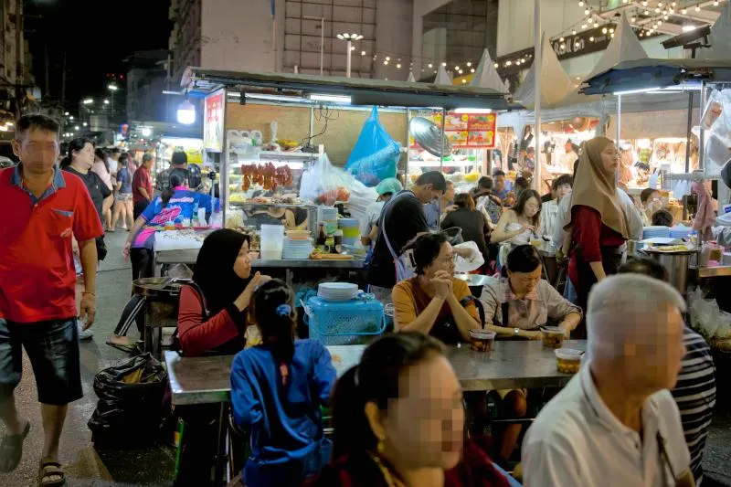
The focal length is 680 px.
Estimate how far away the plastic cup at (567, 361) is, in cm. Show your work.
Opposite edges: (554, 353), (584, 353)
Real span: about 17.2 cm
Span in pixels = 584 - 554 = 30 px
Depth = focal length * real span / span in pixels = 680 * 17.2 / 30 = 389.9 cm
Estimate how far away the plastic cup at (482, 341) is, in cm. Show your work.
Opposite edges: (469, 339), (494, 339)
Real span: about 16.0 cm
Span in pixels = 494 - 469 = 25 px
Depth = focal length * real span / span in pixels = 680 * 16.0 / 25 = 435.2 cm
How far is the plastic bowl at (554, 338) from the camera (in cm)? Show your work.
Opposite edges: (541, 337), (565, 337)
Real span: about 15.4 cm
Span in pixels = 565 - 541 = 24 px
Depth = focal length * real span / span in pixels = 680 * 15.4 / 24 = 436.3 cm
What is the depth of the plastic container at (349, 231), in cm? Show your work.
Opposite edges: (349, 217), (349, 245)
Real span: about 35.2 cm
Span in pixels = 245 - 217 = 28 px
Depth = focal length * real span / span in pixels = 680 * 35.2 / 28 = 854.9 cm
